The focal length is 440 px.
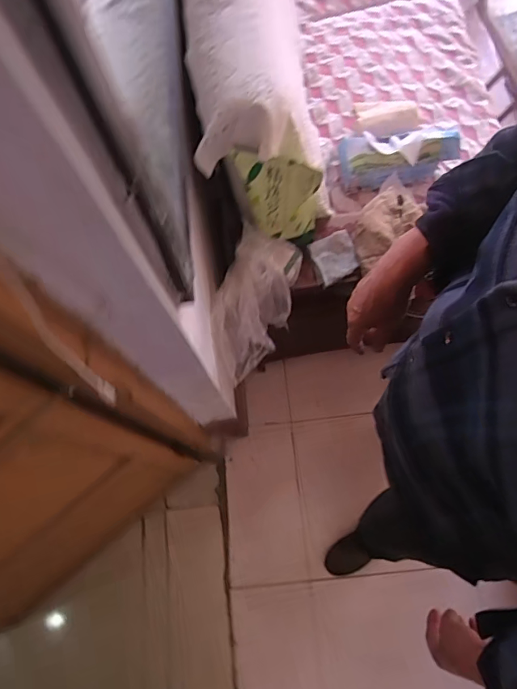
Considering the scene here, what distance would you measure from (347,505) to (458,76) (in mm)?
1278

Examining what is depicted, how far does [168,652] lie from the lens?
1.214 m

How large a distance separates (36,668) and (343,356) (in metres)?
1.366

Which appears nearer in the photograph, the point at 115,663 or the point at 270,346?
the point at 270,346

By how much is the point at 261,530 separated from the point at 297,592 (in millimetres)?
212

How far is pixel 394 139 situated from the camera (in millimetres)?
1136

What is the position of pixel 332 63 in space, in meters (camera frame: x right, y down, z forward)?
(0.213, -0.785, 1.375)

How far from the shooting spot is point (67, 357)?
0.483 metres

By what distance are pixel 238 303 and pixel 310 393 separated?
1.976ft

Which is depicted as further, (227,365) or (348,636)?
(348,636)

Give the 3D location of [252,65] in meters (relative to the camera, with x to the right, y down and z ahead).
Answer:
(-0.009, -0.450, 0.797)

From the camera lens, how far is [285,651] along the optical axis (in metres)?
1.199

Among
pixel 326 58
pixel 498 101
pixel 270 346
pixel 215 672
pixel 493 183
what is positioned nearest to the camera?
pixel 493 183

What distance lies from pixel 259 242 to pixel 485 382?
27.67 inches

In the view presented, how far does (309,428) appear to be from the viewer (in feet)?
4.701

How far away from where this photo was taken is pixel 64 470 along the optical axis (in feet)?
2.490

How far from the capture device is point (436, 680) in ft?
3.763

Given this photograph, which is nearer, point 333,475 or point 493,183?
point 493,183

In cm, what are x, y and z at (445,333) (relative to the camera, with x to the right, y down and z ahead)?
(15.2, -0.6, 35.9)

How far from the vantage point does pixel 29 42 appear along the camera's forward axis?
0.925ft

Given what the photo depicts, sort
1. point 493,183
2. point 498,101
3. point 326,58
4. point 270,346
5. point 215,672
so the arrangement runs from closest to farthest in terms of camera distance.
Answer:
1. point 493,183
2. point 270,346
3. point 215,672
4. point 326,58
5. point 498,101

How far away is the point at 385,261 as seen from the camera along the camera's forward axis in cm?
56.1

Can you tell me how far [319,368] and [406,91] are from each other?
0.817 m
